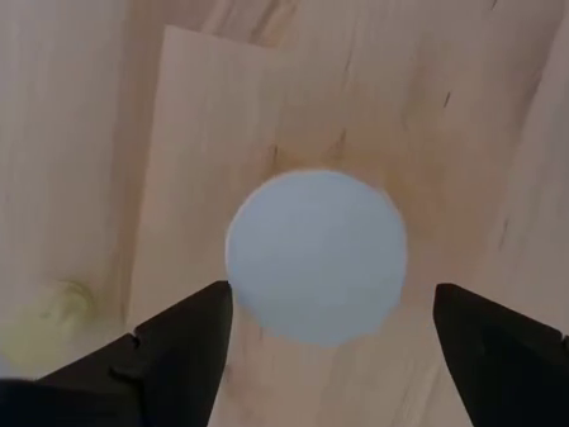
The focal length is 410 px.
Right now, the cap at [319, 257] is 1.7 centimetres from the gripper tips.
